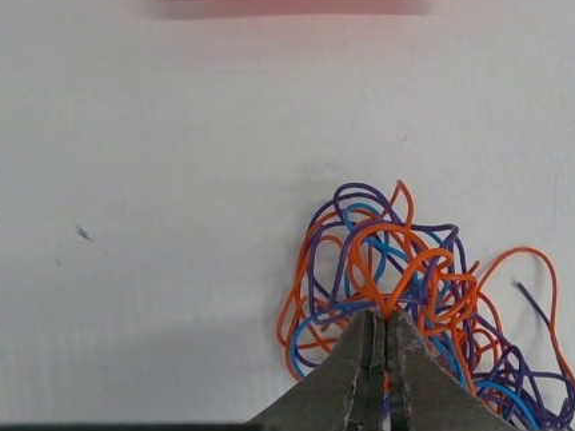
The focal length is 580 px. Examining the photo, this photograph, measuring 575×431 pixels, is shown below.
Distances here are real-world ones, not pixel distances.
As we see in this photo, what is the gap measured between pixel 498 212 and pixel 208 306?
0.134 metres

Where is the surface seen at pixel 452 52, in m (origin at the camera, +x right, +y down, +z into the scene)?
(0.078, -0.078, 0.274)

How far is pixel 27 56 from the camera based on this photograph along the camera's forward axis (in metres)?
0.254

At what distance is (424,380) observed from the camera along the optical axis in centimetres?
9.4

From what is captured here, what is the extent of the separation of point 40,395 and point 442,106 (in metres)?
0.203

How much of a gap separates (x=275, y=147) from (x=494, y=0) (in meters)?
0.134

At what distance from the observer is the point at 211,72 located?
0.853ft

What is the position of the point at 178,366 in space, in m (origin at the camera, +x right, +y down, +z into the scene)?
(-0.042, 0.059, 0.235)

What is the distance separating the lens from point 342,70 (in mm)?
267

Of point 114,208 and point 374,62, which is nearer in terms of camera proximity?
point 114,208

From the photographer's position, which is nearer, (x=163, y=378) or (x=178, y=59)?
(x=163, y=378)

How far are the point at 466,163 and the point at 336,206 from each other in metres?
0.066

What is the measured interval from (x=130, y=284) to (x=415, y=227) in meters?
0.118

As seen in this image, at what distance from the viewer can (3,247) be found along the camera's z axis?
238mm

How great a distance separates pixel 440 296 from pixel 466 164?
6.4 cm

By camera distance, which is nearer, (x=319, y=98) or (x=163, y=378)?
(x=163, y=378)

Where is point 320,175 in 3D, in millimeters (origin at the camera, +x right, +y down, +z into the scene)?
(15, -17, 255)

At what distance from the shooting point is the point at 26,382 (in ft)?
0.753

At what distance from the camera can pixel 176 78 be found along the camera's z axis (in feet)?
0.847

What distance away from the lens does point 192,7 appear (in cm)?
26.5

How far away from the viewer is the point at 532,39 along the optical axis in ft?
0.919
